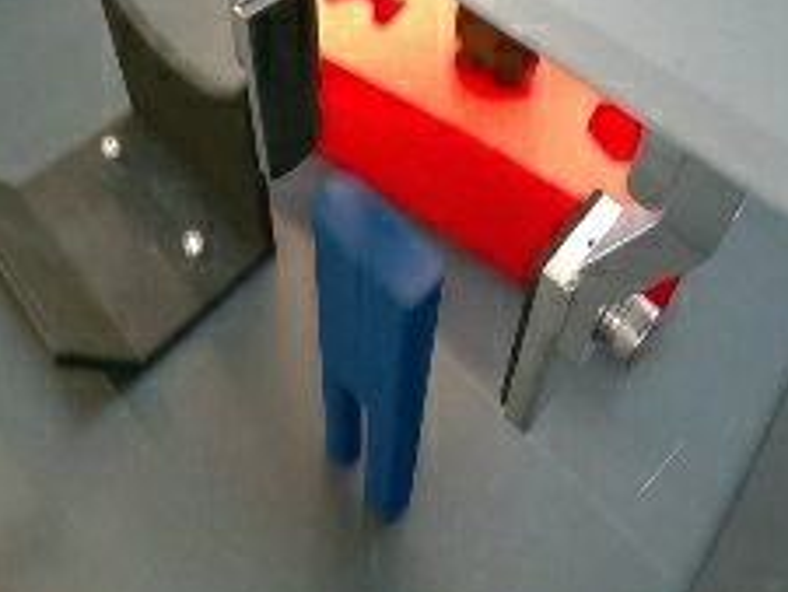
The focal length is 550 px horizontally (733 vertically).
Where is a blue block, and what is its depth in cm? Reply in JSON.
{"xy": [379, 281], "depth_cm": 13.6}
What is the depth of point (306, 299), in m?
0.262
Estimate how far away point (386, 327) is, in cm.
14.3
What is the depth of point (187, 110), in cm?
25.8
